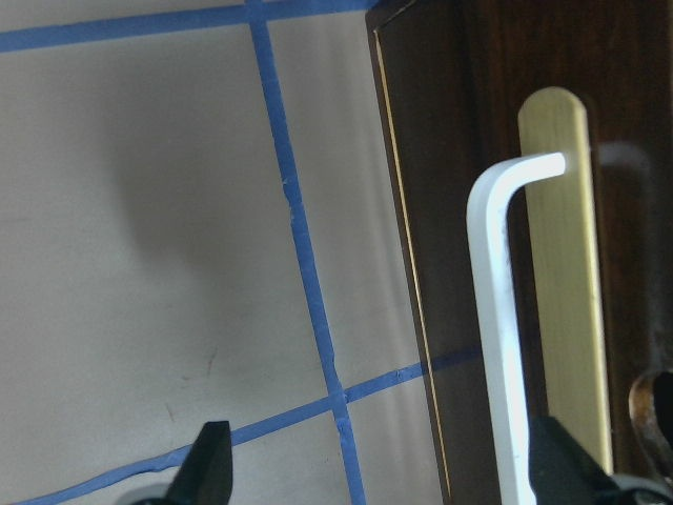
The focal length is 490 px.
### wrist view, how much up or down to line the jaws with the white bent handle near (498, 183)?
You need 0.080 m up.

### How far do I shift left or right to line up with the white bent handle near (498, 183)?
Roughly 0.038 m to the right.

